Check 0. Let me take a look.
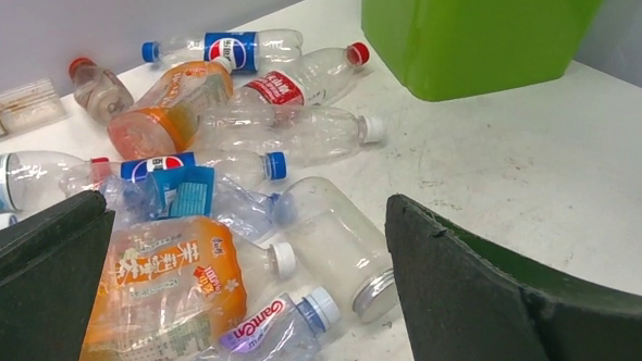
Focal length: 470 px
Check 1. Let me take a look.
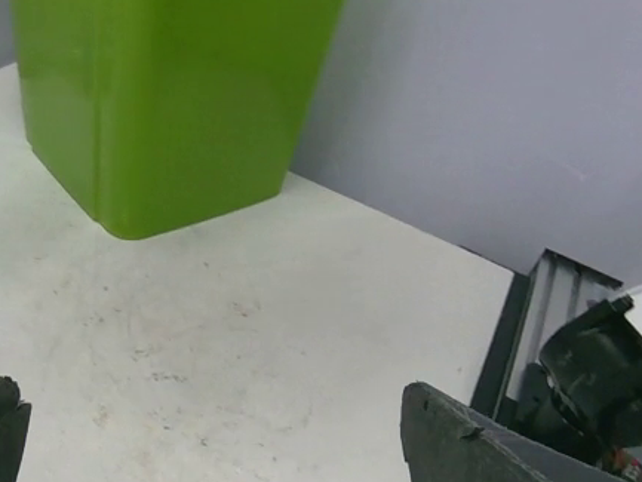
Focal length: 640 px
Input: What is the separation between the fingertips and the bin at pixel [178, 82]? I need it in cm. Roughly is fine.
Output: 45
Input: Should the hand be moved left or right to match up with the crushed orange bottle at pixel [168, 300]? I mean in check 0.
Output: left
